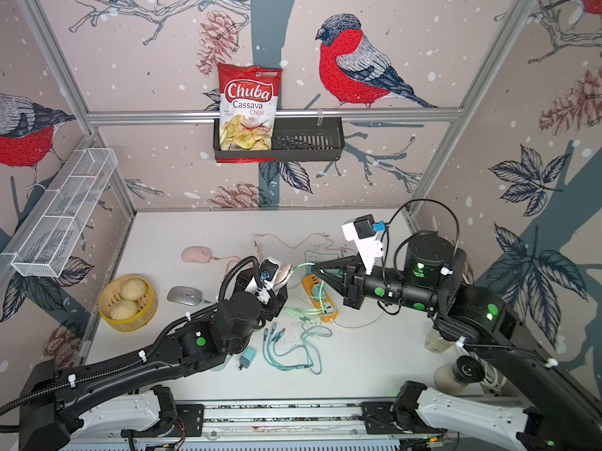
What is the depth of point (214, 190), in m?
1.22
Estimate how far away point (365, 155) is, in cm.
110.0
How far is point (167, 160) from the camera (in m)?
1.10
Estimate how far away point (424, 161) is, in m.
1.11
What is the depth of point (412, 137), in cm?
104.0
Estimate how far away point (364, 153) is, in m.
1.09
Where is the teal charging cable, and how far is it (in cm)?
(298, 358), 85.1 cm
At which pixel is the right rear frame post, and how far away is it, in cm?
(425, 179), 114.3 cm
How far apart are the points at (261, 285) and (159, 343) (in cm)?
20.1
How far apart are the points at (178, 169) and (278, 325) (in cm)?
69.5
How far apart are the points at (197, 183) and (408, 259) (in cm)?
92.8
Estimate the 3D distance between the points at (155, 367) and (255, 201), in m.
0.88
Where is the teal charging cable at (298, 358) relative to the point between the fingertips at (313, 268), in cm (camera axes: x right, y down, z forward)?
1.3, 29.4, 29.3
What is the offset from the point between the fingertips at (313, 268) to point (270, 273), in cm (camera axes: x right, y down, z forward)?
-8.1, 1.1, 0.1
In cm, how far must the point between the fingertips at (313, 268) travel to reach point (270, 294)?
9.5
